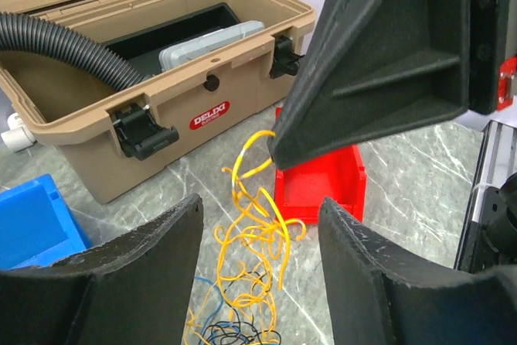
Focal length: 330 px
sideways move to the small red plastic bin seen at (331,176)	Right by 9.6 cm.
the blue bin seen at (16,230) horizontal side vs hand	Left.
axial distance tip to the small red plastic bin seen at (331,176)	24.7 cm.
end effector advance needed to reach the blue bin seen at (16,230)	9.8 cm.
